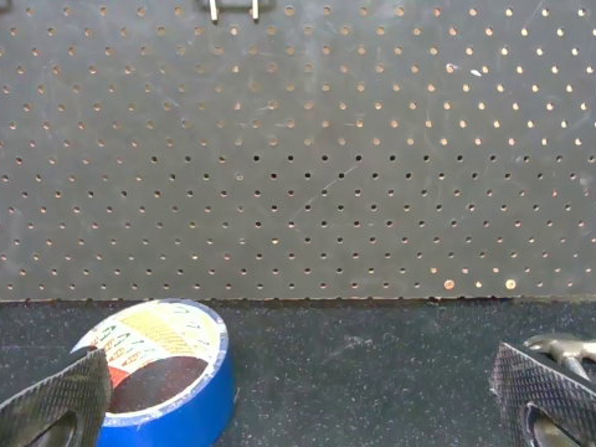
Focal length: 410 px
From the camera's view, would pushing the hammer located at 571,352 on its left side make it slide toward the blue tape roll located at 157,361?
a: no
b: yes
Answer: a
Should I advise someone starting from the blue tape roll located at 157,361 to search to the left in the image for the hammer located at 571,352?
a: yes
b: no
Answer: b
